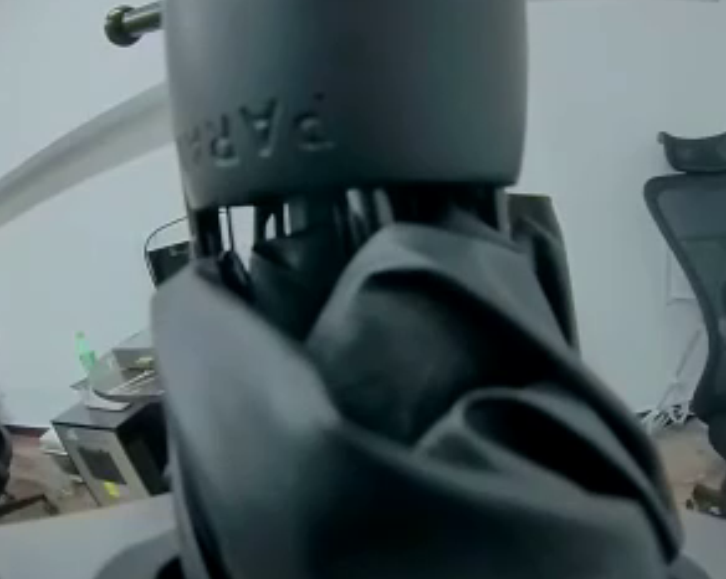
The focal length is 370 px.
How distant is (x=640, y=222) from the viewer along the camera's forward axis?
0.923 metres

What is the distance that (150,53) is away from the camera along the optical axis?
1.081 metres

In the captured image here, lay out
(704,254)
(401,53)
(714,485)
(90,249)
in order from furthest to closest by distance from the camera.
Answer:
(90,249) > (714,485) > (704,254) > (401,53)

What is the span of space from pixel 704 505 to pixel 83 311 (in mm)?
2410

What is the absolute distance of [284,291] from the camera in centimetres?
6.2

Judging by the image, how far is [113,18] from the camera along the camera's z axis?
15.6 cm

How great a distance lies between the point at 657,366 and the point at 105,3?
2.345 m

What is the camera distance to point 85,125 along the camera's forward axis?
3.988ft

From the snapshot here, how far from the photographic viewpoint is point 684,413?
0.972 metres

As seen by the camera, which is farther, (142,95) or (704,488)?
(142,95)

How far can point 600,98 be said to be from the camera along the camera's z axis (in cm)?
86.5

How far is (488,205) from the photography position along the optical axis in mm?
61

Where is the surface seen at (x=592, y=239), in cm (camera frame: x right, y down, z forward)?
(67.4, -15.1, 98.0)

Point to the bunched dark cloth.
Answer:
[458, 495]

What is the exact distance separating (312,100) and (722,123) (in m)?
1.323

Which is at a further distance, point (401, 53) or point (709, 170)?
point (709, 170)

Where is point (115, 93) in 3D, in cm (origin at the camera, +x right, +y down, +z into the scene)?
(-88.6, -68.8, 114.3)

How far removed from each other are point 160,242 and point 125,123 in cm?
83.5
